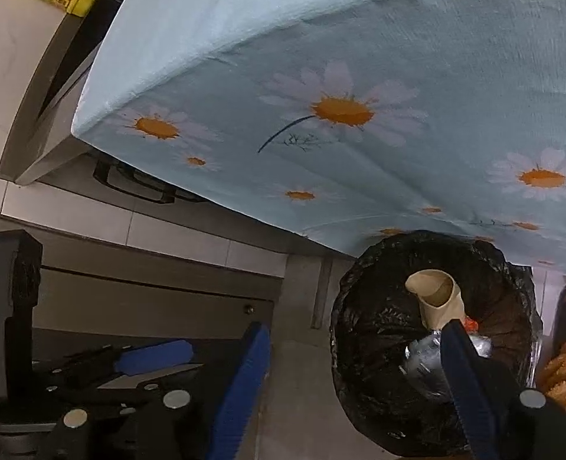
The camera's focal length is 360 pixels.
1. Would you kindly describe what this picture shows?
The picture shows a light blue cloth with a daisy pattern hanging above a black-lined bin that holds a beige item and crumpled clear plastic, with gripper fingers in the foreground.
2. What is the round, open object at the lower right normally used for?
It is normally used for collecting rubbish.
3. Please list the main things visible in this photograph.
Daisy-patterned cloth, lined bin with rubbish, gripper fingers
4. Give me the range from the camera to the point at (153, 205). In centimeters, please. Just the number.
76.1
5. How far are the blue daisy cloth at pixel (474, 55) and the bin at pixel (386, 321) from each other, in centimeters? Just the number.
42.8
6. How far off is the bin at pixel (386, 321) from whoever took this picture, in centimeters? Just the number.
45.9
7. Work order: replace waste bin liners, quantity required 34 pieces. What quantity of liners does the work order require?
The work order requires 34 pieces.
